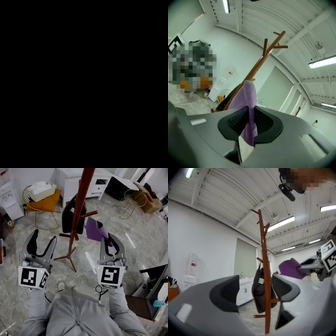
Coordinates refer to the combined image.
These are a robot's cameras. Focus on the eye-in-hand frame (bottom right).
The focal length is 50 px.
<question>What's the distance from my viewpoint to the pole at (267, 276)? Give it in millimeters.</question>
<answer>228mm from the camera.</answer>
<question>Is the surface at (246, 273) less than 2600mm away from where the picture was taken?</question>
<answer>yes</answer>
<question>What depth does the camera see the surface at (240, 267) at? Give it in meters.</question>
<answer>Around 1.817m.</answer>
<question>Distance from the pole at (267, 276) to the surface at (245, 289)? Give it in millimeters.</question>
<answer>Around 1305mm, point to point.</answer>
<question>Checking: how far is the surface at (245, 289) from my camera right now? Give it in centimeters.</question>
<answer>Roughly 115.7cm from the viewpoint.</answer>
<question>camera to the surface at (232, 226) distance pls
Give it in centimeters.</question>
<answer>Close to 173.5cm.</answer>
